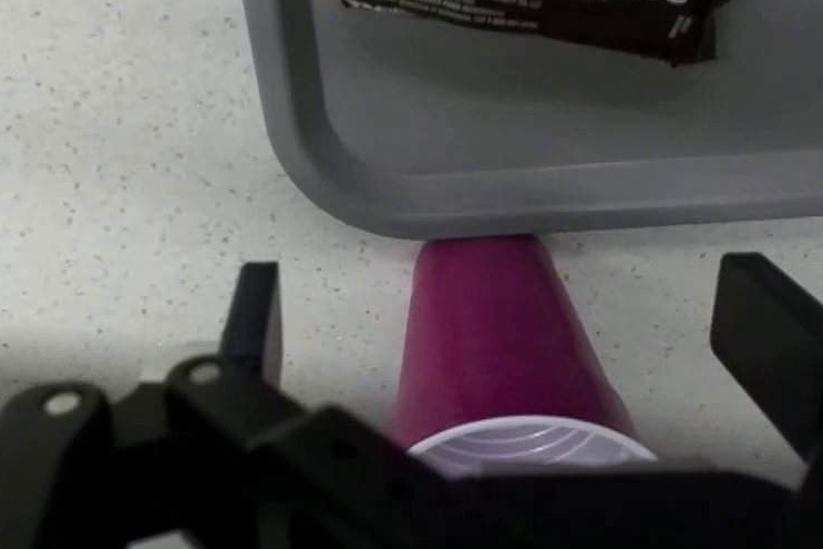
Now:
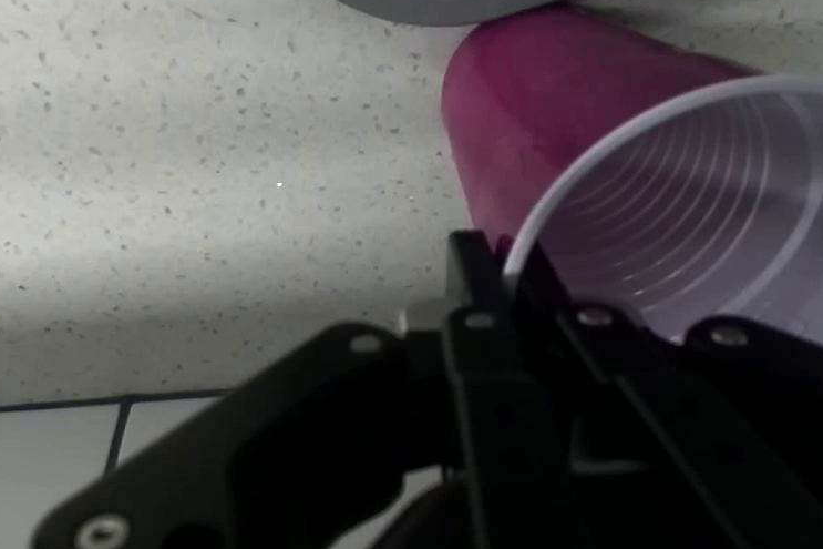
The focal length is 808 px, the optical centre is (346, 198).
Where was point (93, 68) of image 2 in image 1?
[114, 200]
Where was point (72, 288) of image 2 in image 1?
[47, 353]
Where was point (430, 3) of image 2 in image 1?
[382, 219]
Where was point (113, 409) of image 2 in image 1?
hidden
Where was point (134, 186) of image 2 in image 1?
[121, 288]
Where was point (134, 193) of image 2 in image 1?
[120, 293]
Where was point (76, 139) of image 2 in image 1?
[85, 246]
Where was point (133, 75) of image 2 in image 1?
[144, 211]
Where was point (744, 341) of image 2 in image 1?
on the gripper
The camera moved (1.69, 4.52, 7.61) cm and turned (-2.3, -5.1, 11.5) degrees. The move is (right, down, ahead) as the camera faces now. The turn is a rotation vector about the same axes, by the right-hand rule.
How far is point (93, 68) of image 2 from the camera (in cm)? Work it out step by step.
In image 1: (114, 200)
Lens distortion: small
Corrected for the turn = (114, 200) rotated by (2.3, 5.1, -11.5) degrees = (191, 206)
Shift in y = 206 - 68 = 138 px
Pixels from centre = 206 - 198 = 8 px
Depth = (focal length · move down - pixels from centre · move ahead) / shift = (808 · 4.52 - 8 · 7.61) / 138 = (3652.16 - 60.88) / 138 = 3591.28 / 138 = 26.0 cm
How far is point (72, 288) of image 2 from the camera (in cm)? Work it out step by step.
In image 1: (47, 353)
Lens distortion: small
Corrected for the turn = (47, 353) rotated by (2.3, 5.1, -11.5) degrees = (160, 364)
Shift in x = 160 - 72 = 88 px
Pixels from centre = 160 - 346 = -186 px
Depth = (focal length · move right - pixels from centre · move ahead) / shift = (808 · 1.69 - (-186) · 7.61) / 88 = (1365.52 - (-1415.46)) / 88 = 2780.98 / 88 = 31.6 cm
